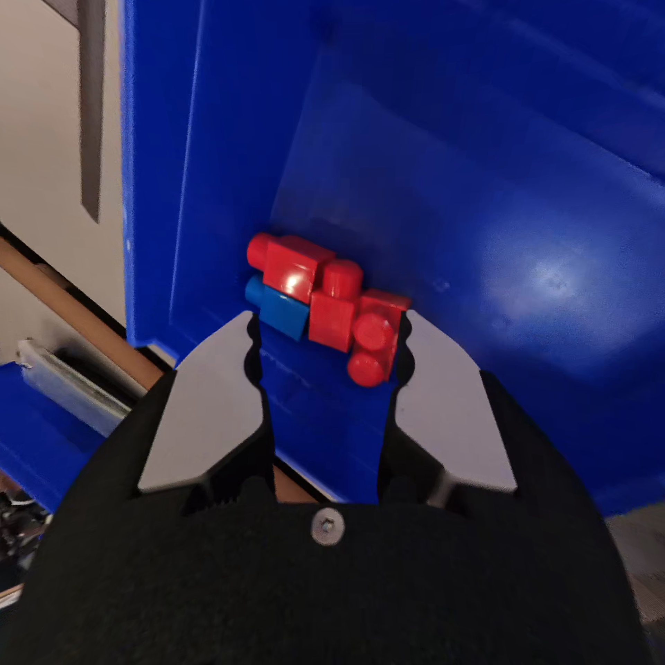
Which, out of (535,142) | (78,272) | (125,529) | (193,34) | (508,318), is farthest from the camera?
(78,272)

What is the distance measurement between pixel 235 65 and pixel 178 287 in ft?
0.389

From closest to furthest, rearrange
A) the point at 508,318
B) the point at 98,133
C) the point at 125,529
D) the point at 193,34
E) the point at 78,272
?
the point at 125,529 < the point at 193,34 < the point at 508,318 < the point at 98,133 < the point at 78,272

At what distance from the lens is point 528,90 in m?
0.122

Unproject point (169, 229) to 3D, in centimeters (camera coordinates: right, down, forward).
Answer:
(-8.6, -5.4, 14.7)

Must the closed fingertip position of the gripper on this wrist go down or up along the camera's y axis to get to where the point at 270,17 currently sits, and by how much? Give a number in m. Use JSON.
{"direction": "up", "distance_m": 0.127}

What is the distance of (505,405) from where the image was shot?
0.077m

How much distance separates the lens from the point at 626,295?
150 mm

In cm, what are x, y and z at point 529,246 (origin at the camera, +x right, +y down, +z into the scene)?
(11.1, -4.9, 15.7)

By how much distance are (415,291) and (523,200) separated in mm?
76

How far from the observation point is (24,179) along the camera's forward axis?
1.009 feet

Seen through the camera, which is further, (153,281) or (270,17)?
(153,281)

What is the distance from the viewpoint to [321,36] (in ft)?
0.487

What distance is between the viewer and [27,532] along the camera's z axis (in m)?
0.677

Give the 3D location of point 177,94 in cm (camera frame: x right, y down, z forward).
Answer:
(-6.2, -9.5, 11.2)

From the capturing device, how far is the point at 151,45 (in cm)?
9.6

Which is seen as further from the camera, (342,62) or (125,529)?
(342,62)

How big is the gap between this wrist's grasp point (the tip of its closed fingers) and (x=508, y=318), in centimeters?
11.8

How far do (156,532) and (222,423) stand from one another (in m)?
0.025

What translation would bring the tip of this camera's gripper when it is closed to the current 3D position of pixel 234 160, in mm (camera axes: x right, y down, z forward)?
(-52, -84, 9)

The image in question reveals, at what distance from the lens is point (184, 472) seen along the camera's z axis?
0.061m

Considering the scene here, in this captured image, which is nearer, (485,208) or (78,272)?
(485,208)

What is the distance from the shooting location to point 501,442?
0.067 meters

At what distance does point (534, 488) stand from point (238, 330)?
0.099 metres

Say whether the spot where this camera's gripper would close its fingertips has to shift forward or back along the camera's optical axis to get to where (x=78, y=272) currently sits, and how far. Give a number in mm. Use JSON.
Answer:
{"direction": "forward", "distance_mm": 204}

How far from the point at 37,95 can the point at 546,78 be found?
1.274 feet

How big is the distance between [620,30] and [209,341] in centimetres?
14.9
